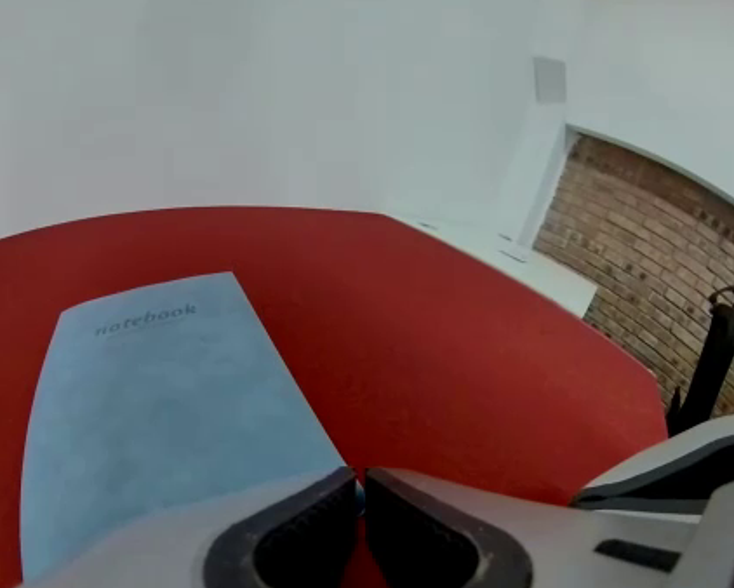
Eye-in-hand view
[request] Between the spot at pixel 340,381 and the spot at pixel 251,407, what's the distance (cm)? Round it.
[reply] 6 cm
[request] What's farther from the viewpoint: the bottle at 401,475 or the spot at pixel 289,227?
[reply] Not in this picture
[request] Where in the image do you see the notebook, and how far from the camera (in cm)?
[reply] 159,404, 11 cm
